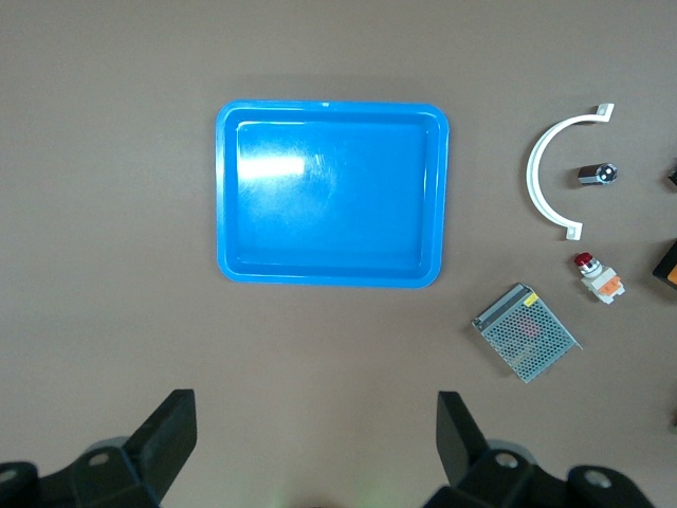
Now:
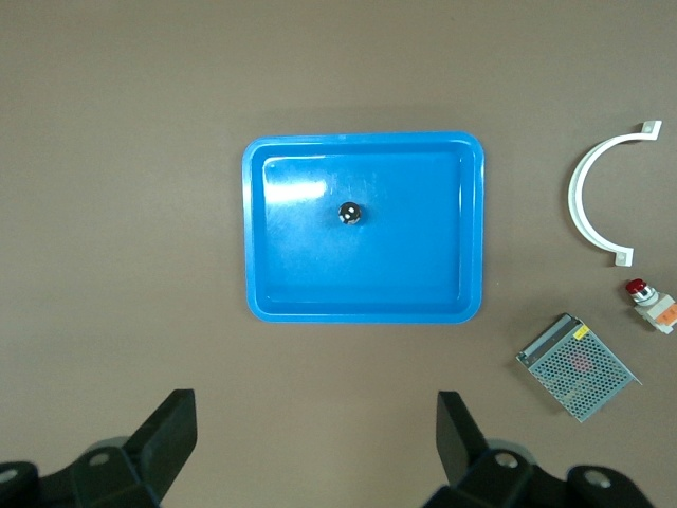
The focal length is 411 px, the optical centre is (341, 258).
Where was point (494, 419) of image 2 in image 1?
[449, 380]
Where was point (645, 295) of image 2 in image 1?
[591, 267]
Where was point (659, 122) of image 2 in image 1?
[612, 105]
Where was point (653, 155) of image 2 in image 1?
[605, 136]
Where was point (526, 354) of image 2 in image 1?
[480, 319]
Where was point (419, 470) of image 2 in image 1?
[377, 426]
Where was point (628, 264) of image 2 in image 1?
[577, 238]
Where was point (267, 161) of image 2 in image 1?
[240, 125]
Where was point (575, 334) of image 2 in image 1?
[526, 302]
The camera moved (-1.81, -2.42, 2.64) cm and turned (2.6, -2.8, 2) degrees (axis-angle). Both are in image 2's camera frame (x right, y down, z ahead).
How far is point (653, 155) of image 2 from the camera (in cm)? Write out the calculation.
Same point in image 1: (605, 136)
Lens distortion: small
With the camera's turn undone = (605, 136) rotated by (-2.6, 2.8, -2) degrees = (626, 143)
Parallax in x = 626 - 653 = -27 px
Pixels from centre = 626 - 341 = 285 px
Depth = (focal length × move right - pixels from centre × move ahead) / parallax = (411 × (-1.81) - 285 × 2.64) / (-27) = (-743.91 - 752.4) / (-27) = -1496.31 / (-27) = 55.4 cm
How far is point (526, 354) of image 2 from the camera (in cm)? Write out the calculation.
Same point in image 1: (480, 319)
Lens distortion: small
With the camera's turn undone = (480, 319) rotated by (-2.6, 2.8, -2) degrees = (506, 334)
Parallax in x = 506 - 526 = -20 px
Pixels from centre = 506 - 341 = 165 px
Depth = (focal length × move right - pixels from centre × move ahead) / parallax = (411 × (-1.81) - 165 × 2.64) / (-20) = (-743.91 - 435.6) / (-20) = -1179.51 / (-20) = 59.0 cm
